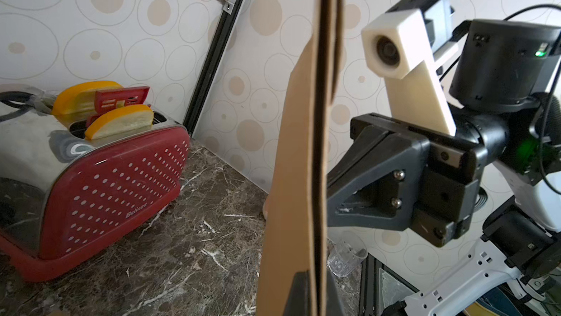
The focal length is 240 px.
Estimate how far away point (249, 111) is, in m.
0.80
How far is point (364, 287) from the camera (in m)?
0.67
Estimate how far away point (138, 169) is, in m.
0.39
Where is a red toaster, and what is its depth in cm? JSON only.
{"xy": [62, 192], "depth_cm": 30.0}
